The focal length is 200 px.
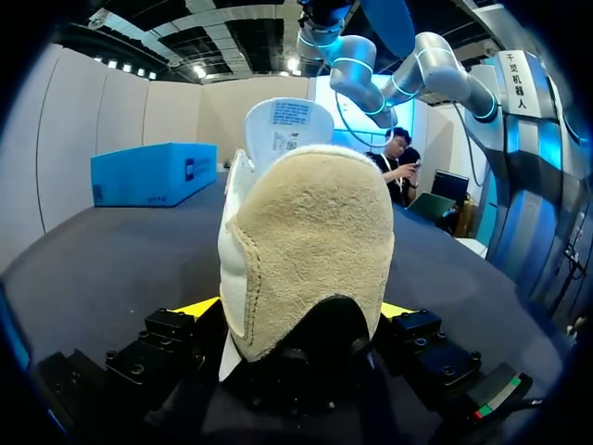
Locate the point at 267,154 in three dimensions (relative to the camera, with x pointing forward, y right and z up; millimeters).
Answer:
(163, -24, 64)

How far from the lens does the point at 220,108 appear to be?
6.977 feet

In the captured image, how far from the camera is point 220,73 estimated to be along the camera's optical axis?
4882 mm

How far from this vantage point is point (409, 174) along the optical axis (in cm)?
120.2

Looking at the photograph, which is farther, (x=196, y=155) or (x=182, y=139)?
(x=182, y=139)

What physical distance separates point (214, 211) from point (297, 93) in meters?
2.315

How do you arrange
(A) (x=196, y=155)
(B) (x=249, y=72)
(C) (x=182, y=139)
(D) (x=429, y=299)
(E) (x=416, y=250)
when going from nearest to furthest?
(D) (x=429, y=299)
(E) (x=416, y=250)
(A) (x=196, y=155)
(C) (x=182, y=139)
(B) (x=249, y=72)

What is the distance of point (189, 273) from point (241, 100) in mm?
2611

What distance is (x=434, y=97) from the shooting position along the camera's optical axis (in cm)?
394.7

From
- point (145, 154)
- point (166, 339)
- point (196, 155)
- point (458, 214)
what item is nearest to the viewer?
point (166, 339)

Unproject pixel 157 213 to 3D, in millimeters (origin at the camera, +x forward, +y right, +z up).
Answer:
(325, -277, 28)

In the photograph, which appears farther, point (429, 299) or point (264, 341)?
point (429, 299)

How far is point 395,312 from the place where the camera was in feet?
0.263

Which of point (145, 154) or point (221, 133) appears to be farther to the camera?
point (221, 133)

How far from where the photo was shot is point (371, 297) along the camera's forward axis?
0.061 meters

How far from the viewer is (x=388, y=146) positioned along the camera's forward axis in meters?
1.331

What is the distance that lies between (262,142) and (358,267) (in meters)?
0.136

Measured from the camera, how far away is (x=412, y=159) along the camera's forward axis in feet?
4.400

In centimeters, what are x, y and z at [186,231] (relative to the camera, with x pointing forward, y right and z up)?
(26.9, -16.5, -0.6)

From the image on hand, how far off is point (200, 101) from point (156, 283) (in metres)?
2.890

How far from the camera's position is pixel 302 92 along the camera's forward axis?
1.996 metres

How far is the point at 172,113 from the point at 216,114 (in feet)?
2.012

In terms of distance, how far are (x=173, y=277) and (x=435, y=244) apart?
0.420 m
